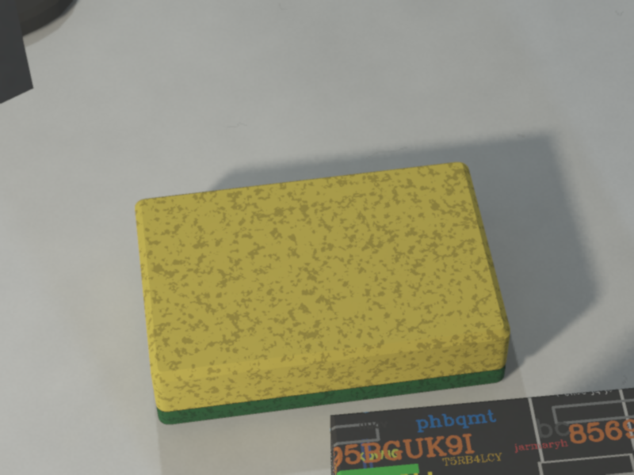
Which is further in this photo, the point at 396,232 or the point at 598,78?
the point at 598,78

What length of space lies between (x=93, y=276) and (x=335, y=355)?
0.280ft

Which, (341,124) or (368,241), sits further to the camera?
(341,124)

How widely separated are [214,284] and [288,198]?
3.6 centimetres

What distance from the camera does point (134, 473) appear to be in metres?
0.448

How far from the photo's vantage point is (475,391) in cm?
46.2

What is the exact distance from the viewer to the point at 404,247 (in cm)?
46.2

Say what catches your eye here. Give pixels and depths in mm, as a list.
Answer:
- sponge (318, 293): 453 mm

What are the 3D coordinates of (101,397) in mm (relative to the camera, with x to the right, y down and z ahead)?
(-59, 44, 463)

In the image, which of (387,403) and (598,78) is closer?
(387,403)

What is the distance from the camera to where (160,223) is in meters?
0.468

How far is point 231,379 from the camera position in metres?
0.442

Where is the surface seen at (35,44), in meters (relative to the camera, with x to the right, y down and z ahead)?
(-0.091, -0.062, 0.545)

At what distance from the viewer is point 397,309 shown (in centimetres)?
45.0

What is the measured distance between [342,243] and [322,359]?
0.123ft

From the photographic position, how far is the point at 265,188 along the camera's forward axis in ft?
1.560

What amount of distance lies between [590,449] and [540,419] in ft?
0.041

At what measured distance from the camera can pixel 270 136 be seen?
0.520m
